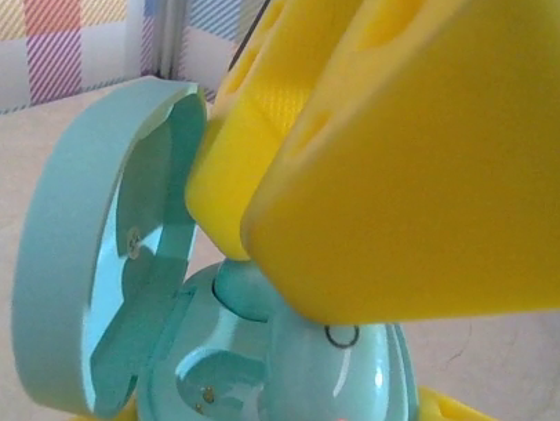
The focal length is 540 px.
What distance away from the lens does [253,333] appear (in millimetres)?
80

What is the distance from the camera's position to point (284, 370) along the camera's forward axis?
6.8 centimetres

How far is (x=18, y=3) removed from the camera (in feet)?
2.140

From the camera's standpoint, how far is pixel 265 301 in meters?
0.081

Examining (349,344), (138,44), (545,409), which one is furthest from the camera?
(138,44)

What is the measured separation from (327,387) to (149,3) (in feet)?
2.879

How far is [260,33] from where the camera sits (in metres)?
0.100

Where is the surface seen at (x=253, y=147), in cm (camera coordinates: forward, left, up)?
(8.6, 0.4, 1.0)

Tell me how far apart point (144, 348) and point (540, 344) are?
51.9 centimetres

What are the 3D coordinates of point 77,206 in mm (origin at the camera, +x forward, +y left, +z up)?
(62, 23, 0)

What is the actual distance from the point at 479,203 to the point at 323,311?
0.91 inches

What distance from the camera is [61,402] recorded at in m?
0.069

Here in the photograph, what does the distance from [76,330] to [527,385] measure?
486mm

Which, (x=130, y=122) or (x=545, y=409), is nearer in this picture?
(x=130, y=122)

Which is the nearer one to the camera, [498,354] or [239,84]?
[239,84]

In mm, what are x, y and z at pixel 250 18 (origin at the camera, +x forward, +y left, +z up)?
(820, 45, 289)

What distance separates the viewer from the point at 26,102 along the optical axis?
72.1 cm

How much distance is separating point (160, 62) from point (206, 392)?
2.941 feet

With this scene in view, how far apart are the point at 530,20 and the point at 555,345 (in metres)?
0.558

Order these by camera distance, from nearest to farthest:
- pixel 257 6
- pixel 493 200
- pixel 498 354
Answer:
pixel 493 200 → pixel 498 354 → pixel 257 6

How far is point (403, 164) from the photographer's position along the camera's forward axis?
46 millimetres

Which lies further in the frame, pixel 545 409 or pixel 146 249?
pixel 545 409

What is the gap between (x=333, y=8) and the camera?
0.293 ft
